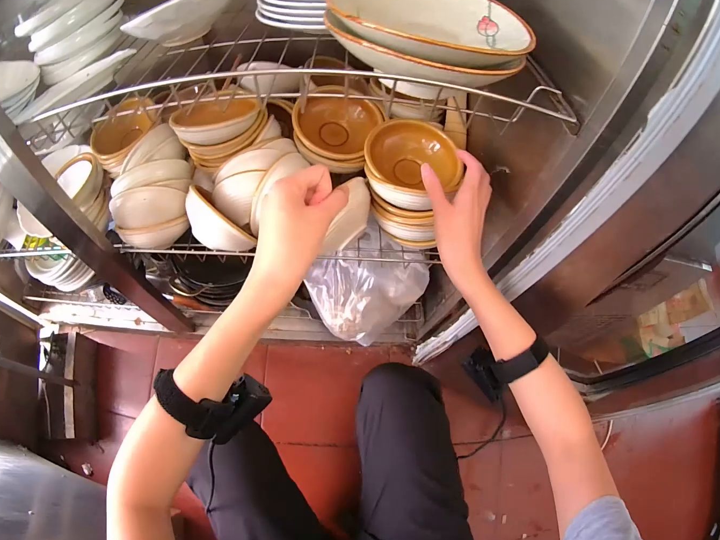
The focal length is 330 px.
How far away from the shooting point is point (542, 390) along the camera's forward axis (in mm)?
270

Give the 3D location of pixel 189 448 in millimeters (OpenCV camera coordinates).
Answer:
(-130, 137, 202)

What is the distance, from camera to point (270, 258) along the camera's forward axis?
0.747 ft

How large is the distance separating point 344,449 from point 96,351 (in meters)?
0.74

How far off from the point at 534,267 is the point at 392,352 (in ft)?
1.74

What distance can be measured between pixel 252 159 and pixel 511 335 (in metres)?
0.37

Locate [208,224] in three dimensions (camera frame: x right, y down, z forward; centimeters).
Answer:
(-19.1, -6.0, 38.7)

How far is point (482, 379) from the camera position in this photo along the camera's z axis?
1.082 ft

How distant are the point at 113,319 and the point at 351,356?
644 millimetres

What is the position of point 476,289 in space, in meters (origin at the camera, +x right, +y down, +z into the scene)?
(0.117, 0.019, 0.318)

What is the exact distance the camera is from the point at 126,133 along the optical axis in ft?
1.41

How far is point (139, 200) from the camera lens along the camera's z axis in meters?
0.36

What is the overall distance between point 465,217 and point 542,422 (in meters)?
0.22

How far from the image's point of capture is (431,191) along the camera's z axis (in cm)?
33.4

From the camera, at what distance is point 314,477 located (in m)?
0.66

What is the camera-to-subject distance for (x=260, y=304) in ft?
0.72

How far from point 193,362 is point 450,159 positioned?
0.38 meters

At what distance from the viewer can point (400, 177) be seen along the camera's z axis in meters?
0.44
